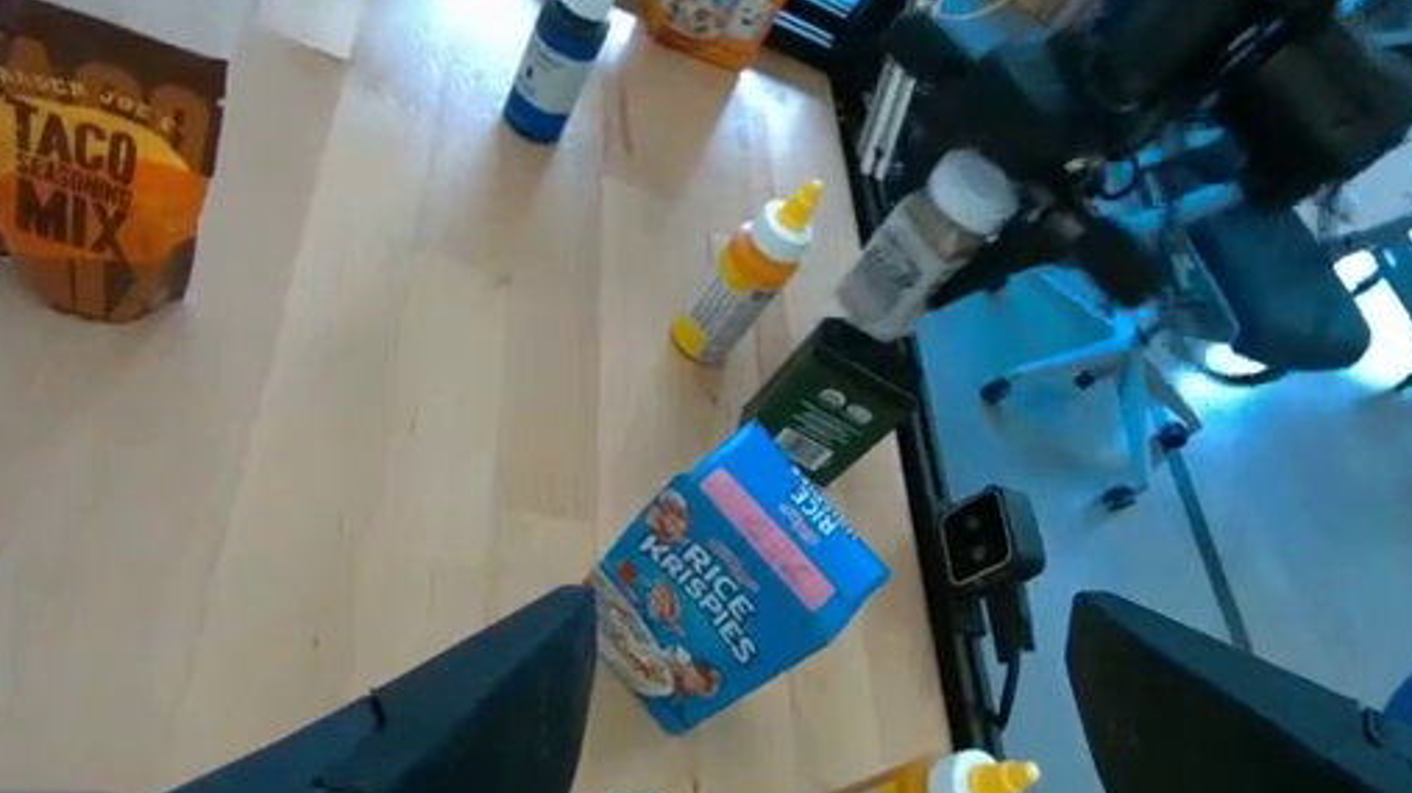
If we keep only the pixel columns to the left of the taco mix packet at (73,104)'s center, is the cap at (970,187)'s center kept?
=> no
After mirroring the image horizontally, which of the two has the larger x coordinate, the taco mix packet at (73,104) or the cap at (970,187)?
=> the taco mix packet
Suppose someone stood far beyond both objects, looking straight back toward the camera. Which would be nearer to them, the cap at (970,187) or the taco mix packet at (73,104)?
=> the cap
